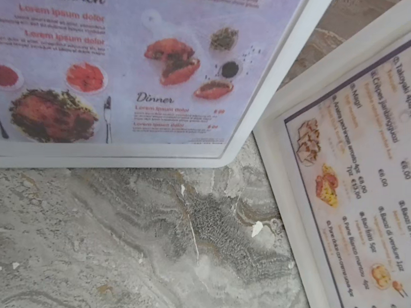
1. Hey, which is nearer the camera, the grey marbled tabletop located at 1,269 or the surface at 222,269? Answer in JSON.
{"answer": "grey marbled tabletop located at 1,269"}
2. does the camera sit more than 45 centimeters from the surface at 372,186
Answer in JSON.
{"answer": false}
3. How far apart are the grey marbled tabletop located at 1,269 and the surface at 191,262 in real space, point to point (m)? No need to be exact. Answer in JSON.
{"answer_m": 0.11}
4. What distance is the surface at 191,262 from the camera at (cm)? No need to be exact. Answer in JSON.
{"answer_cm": 22}
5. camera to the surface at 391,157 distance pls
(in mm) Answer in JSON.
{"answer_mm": 186}
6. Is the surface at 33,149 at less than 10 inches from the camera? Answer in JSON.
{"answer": true}
